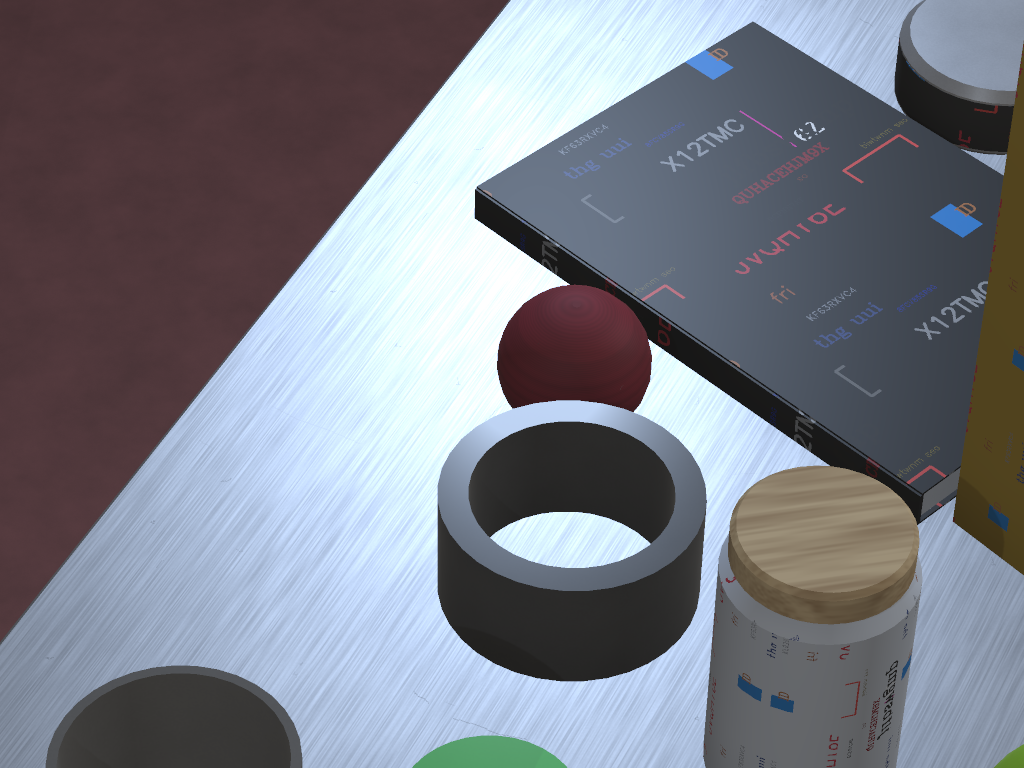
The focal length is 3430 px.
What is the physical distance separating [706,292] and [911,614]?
0.271 m

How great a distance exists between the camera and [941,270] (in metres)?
1.396

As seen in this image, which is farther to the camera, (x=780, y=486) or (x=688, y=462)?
(x=688, y=462)

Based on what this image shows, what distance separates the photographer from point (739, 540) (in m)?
1.136

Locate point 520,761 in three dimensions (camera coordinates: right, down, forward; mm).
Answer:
(3, 132, 1199)

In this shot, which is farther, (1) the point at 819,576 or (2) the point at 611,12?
(2) the point at 611,12

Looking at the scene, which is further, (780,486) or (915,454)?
(915,454)

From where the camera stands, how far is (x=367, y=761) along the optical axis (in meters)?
1.223

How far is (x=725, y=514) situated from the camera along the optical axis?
1.316 m

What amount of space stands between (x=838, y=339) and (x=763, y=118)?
0.141 m

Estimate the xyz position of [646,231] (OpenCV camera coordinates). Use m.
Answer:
(0.055, -0.063, 1.411)

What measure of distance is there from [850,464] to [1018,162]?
181 mm

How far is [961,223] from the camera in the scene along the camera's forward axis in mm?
1417

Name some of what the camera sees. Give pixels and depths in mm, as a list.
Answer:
- book (781, 250): 1403 mm

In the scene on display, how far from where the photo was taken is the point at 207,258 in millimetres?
2855

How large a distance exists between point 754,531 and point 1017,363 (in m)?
0.153

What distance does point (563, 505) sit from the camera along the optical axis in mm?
1313

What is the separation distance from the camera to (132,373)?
108.32 inches
